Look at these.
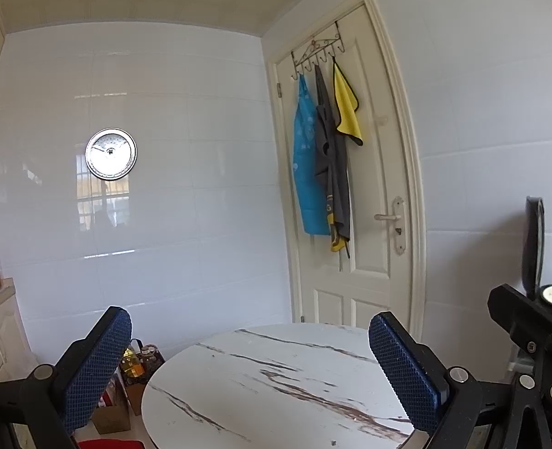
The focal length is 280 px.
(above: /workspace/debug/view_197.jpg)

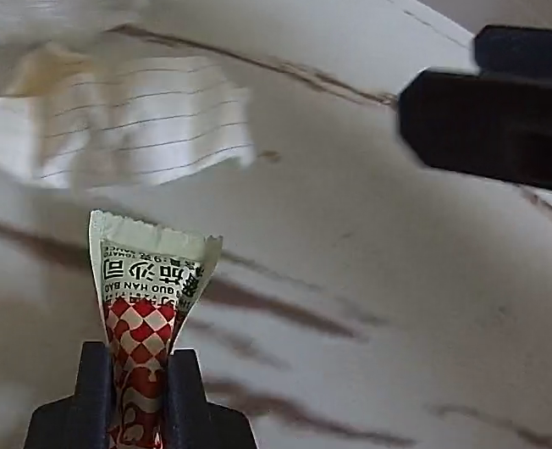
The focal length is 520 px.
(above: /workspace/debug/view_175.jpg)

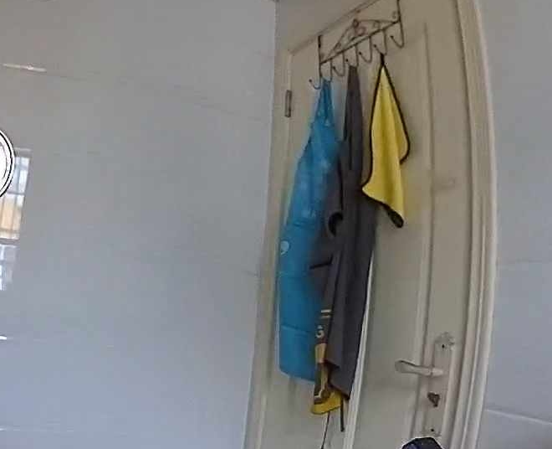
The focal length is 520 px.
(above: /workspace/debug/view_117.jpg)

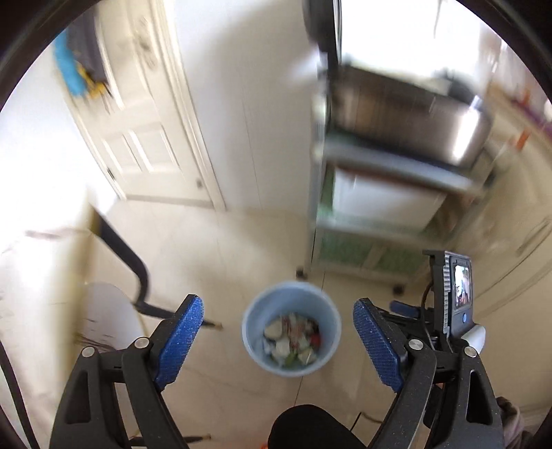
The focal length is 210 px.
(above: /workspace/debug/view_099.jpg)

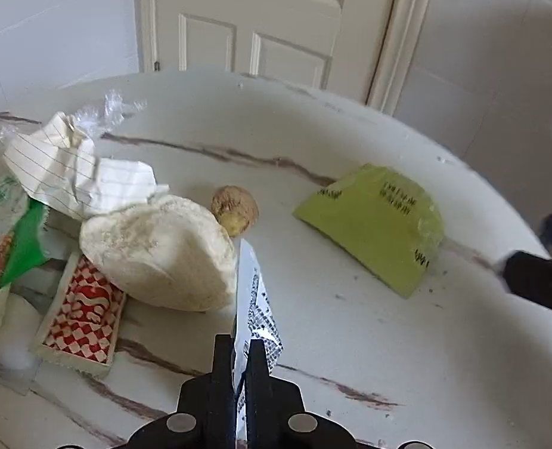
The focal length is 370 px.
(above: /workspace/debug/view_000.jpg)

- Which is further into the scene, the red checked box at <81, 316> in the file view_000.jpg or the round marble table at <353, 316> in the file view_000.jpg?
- The round marble table.
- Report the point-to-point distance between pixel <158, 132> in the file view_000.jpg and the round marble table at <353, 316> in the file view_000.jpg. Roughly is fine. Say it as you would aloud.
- Twenty-four centimetres.
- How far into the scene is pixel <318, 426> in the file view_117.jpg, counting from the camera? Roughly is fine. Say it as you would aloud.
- One hundred forty-eight centimetres.
